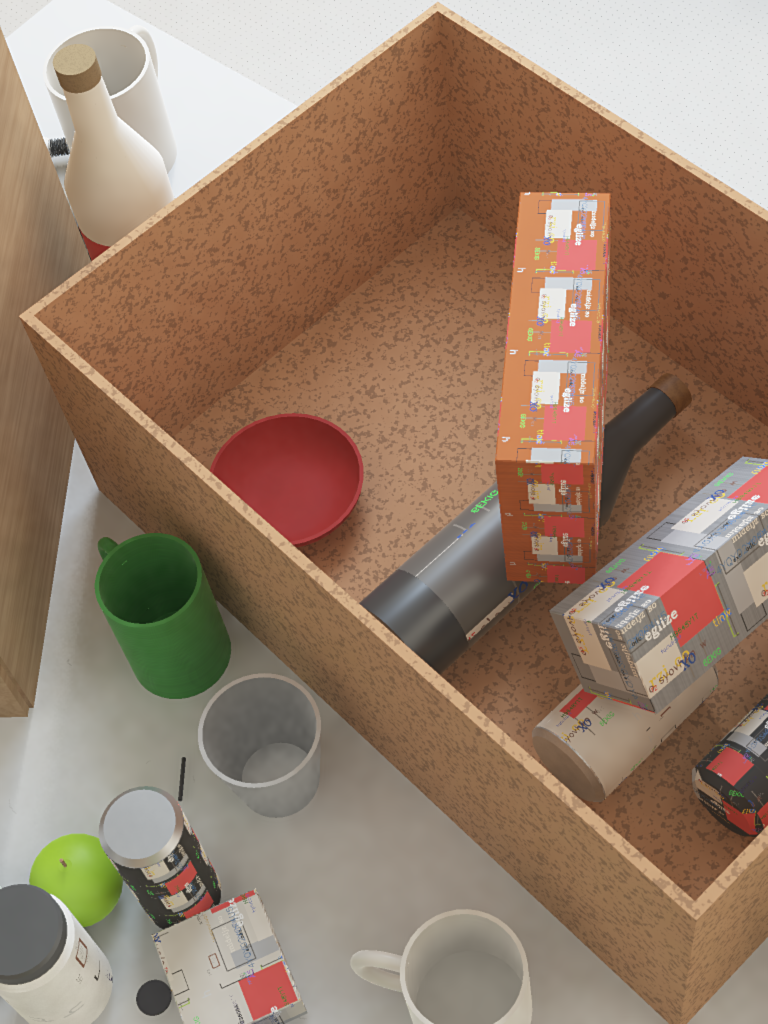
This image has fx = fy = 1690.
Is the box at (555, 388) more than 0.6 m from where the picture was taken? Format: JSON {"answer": true}
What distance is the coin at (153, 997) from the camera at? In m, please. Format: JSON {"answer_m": 1.11}
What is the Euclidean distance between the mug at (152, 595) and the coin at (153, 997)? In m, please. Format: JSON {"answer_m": 0.29}
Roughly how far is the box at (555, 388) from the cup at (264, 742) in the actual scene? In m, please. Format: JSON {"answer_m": 0.34}
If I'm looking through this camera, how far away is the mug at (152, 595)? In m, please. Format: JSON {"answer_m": 1.24}
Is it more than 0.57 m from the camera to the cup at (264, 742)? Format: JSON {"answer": true}
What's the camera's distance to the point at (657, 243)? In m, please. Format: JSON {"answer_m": 1.25}
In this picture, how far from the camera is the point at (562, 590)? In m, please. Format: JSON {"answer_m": 1.24}
